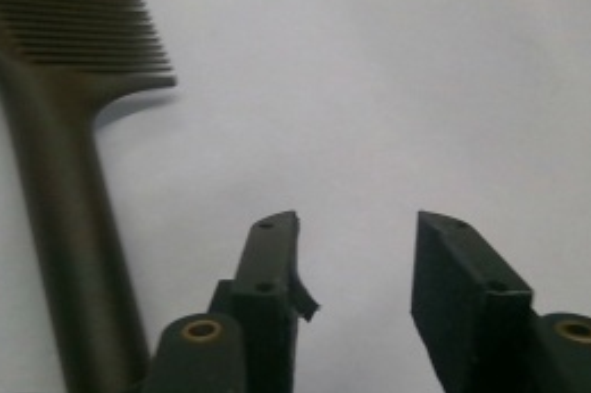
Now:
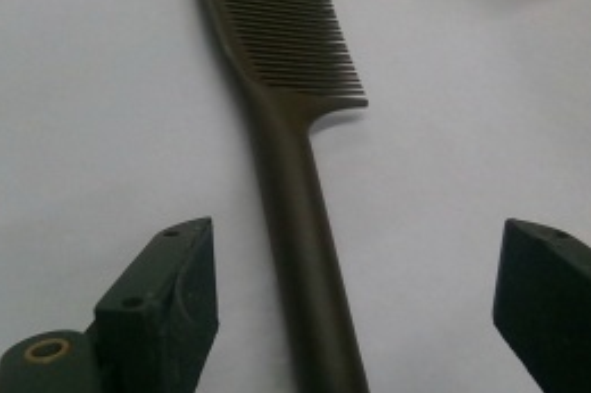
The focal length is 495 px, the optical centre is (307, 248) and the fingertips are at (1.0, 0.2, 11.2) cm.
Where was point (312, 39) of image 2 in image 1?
[101, 5]
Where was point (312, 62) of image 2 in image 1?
[101, 33]
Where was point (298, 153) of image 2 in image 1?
[73, 146]
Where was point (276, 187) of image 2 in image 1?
[43, 191]
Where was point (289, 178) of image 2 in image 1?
[61, 178]
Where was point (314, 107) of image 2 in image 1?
[102, 89]
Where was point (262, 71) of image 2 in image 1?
[25, 45]
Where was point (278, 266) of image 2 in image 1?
[45, 276]
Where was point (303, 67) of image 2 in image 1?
[87, 39]
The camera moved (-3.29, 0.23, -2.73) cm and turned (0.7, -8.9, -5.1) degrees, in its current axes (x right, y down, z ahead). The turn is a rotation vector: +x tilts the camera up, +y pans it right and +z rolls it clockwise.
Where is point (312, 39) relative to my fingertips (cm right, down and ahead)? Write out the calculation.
Same point in image 1: (101, 5)
Lens distortion: small
Corrected for the turn = (101, 5) rotated by (-0.7, 8.9, 5.1) degrees = (208, 10)
Shift in x = 208 - 312 = -104 px
Pixels from centre = 208 - 307 = -99 px
Depth = (focal length * move right - pixels from centre * move ahead) / shift = (495 * (-3.29) - (-99) * (-2.73)) / (-104) = (-1628.55 - 270.27) / (-104) = -1898.82 / (-104) = 18.3 cm
Right of the camera = (x - centre x) * depth / focal length = (312 - 307) * 18.3 / 495 = 0.2 cm
Down from the camera = (y - centre y) * depth / focal length = (39 - 248) * 18.3 / 495 = -7.7 cm
From the fingertips = (right, down, depth) - fingertips = (0.2, -7.7, 18.3) - (1.0, 0.2, 11.2) = (-0.8, -7.9, 7.1) cm
Is that point where the fingertips would close? no
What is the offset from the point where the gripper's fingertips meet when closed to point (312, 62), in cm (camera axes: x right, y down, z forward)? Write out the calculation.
Same point in image 1: (101, 33)
Lens distortion: small
Corrected for the turn = (101, 33) rotated by (-0.7, 8.9, 5.1) degrees = (205, 37)
Shift in x = 205 - 312 = -107 px
Pixels from centre = 205 - 307 = -102 px
Depth = (focal length * move right - pixels from centre * move ahead) / shift = (495 * (-3.29) - (-102) * (-2.73)) / (-107) = (-1628.55 - 278.46) / (-107) = -1907.01 / (-107) = 17.8 cm
Right of the camera = (x - centre x) * depth / focal length = (312 - 307) * 17.8 / 495 = 0.2 cm
Down from the camera = (y - centre y) * depth / focal length = (62 - 248) * 17.8 / 495 = -6.7 cm
From the fingertips = (right, down, depth) - fingertips = (0.2, -6.7, 17.8) - (1.0, 0.2, 11.2) = (-0.8, -6.9, 6.6) cm
Is that point where the fingertips would close? no
